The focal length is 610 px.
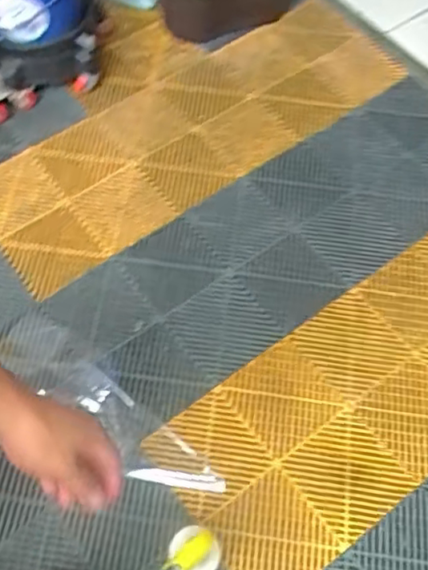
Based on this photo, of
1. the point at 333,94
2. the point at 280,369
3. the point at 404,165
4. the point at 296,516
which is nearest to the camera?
the point at 296,516

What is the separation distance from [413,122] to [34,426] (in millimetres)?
1356

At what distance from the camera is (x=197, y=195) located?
1528 millimetres

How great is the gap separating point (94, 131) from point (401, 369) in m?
0.965

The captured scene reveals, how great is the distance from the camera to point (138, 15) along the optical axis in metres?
1.942

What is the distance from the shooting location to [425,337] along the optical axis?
1.344 metres

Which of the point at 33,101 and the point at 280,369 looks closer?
the point at 280,369

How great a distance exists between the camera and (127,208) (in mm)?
1511

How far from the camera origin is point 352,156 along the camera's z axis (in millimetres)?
1537

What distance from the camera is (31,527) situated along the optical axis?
1.141 metres

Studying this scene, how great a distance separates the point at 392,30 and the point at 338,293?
0.919 m

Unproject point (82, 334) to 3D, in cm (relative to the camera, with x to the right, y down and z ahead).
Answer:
(-29.1, 11.0, 134.0)

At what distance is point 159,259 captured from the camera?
1435mm

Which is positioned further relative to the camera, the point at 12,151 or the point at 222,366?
the point at 12,151

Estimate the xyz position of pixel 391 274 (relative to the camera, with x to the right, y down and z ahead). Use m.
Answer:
(0.400, -0.023, 1.401)

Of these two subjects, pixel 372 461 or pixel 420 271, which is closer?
pixel 372 461

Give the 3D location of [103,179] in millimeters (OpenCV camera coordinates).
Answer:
(-283, -269, 1562)

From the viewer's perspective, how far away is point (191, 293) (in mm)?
1401

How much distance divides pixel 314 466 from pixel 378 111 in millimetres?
892

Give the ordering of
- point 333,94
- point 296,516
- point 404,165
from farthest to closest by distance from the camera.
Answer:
point 333,94, point 404,165, point 296,516

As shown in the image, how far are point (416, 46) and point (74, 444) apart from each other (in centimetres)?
174.8

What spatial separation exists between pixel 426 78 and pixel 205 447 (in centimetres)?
116.3

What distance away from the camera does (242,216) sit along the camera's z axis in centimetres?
150.6
